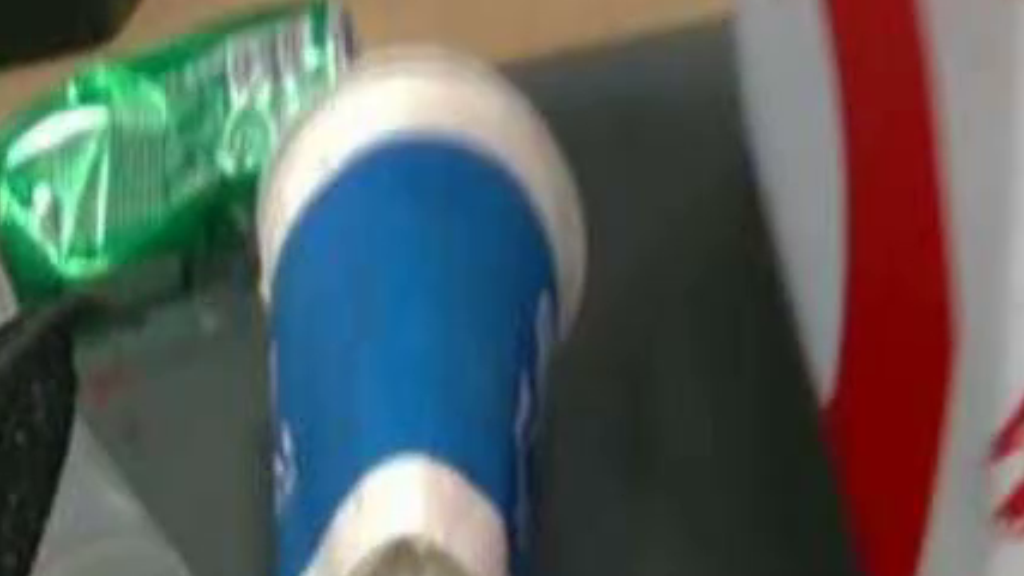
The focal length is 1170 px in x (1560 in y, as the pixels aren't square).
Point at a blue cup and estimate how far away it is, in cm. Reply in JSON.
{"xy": [406, 358], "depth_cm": 25.8}
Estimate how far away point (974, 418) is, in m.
0.173
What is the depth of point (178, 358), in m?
0.422
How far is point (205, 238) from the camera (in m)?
0.445
